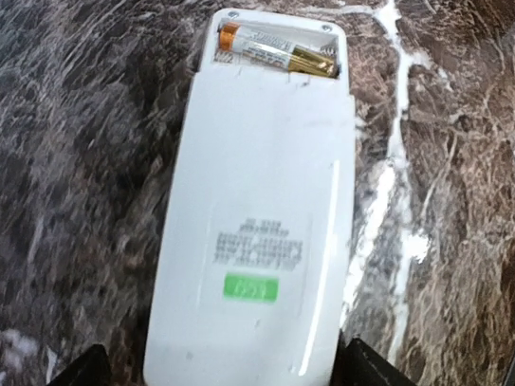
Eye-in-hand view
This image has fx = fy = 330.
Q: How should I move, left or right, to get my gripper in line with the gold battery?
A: Right
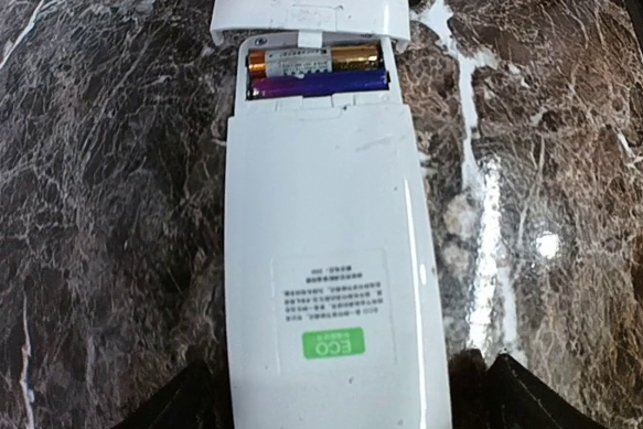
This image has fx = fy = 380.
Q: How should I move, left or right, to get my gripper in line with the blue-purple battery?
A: Left
